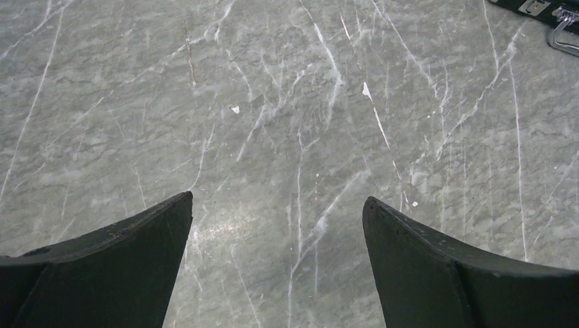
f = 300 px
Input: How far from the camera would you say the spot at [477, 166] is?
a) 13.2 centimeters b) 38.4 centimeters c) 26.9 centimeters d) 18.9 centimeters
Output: b)
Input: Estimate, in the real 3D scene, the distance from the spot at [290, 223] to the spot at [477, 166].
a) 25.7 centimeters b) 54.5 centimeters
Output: a)
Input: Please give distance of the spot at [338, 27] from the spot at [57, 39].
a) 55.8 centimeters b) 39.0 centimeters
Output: b)
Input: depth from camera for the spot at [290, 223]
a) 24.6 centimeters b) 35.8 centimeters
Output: b)
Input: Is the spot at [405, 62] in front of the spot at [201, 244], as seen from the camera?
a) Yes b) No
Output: b)
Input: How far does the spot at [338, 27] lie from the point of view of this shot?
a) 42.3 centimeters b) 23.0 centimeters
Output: a)
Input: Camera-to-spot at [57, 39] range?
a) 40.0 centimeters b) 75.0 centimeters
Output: a)
